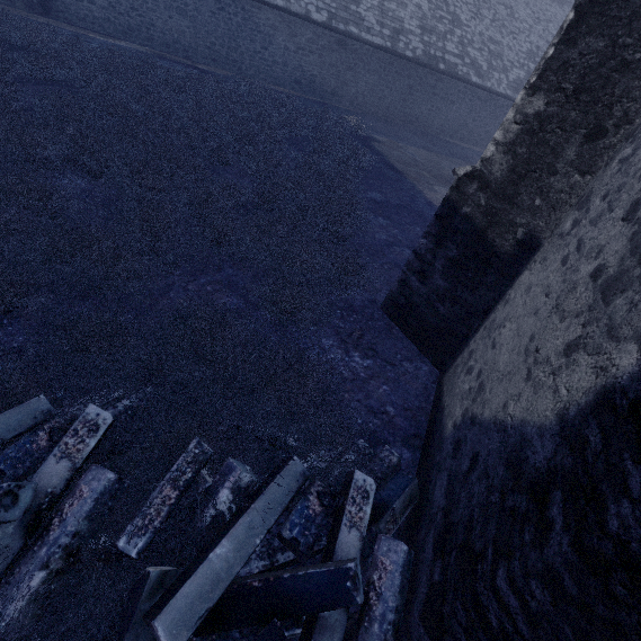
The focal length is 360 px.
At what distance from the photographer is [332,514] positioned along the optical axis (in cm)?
293

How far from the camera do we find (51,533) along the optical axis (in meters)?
2.09

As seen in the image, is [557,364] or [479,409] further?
[479,409]

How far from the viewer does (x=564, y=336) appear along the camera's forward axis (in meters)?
2.25

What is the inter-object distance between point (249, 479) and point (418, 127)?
70.7 ft

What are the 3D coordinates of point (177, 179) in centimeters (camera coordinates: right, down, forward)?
(-240, -237, 593)

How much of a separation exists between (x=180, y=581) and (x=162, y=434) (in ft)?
3.22

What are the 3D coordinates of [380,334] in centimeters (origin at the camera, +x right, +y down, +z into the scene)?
(84, 18, 510)

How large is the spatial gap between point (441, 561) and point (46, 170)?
6.66 metres

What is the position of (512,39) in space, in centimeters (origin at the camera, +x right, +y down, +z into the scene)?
(1098, -1614, 2007)

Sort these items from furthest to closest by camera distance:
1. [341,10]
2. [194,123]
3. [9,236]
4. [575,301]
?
[341,10] → [194,123] → [9,236] → [575,301]

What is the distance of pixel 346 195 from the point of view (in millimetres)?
7649

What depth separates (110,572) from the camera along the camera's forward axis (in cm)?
223

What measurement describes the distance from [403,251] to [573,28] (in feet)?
14.6

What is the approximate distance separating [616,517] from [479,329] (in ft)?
9.85

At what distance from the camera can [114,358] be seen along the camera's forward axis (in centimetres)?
314

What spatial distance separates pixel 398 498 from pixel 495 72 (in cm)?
2384

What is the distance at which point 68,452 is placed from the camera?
2.37 metres

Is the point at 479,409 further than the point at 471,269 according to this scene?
No

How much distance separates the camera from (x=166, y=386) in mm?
3274

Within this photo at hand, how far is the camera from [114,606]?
210cm

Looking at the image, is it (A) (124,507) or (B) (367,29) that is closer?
(A) (124,507)

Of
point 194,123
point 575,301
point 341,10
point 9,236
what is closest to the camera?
point 575,301
